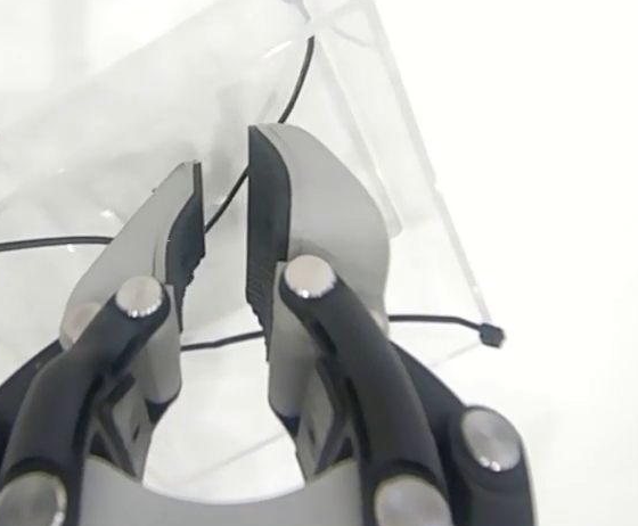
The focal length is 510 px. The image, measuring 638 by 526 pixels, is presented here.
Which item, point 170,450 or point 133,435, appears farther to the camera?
point 170,450

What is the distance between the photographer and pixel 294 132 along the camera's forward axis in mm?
102

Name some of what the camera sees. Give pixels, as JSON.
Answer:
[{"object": "clear acrylic block", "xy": [140, 132]}]

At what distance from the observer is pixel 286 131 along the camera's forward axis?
10.2 cm

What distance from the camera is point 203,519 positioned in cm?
6.7

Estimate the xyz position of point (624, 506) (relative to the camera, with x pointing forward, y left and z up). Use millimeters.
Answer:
(329, -152, -117)

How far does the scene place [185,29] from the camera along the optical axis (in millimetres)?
109

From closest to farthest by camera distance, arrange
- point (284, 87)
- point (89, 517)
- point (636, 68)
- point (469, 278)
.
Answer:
point (89, 517) → point (284, 87) → point (636, 68) → point (469, 278)

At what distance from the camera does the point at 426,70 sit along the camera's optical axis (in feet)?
0.445

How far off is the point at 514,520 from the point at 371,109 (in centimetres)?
9.6

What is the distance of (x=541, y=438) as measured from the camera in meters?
0.268

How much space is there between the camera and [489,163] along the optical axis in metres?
0.162

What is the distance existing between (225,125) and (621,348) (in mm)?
193

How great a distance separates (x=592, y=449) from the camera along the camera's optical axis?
0.285 meters

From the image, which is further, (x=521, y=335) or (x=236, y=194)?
(x=521, y=335)

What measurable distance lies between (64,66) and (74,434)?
0.083 meters

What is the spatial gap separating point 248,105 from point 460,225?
0.084m

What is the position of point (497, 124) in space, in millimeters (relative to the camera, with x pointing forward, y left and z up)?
(154, -51, 42)
